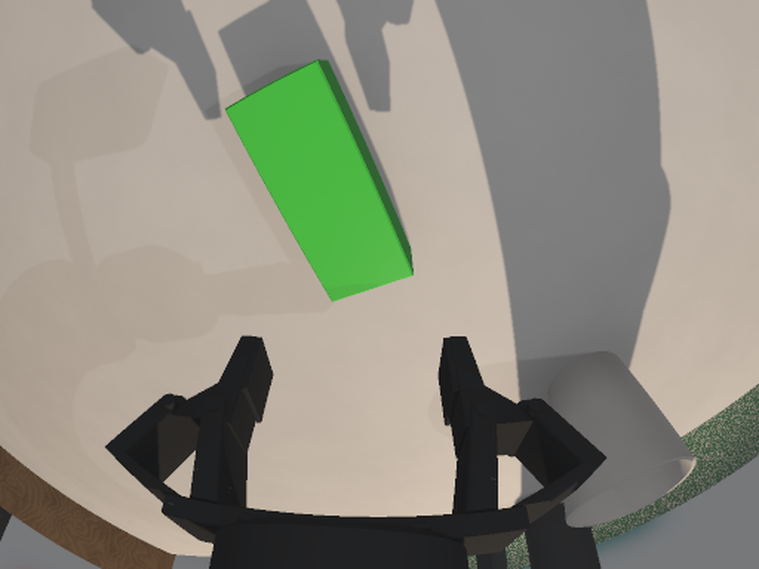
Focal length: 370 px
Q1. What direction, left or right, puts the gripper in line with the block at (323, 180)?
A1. left

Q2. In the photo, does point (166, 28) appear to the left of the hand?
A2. Yes.

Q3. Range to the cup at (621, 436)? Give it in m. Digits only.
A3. 0.150

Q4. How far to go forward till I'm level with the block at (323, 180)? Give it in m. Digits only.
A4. 0.040

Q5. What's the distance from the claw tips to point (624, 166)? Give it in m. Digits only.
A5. 0.152

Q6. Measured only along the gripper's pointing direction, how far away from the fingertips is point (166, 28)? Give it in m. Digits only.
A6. 0.069

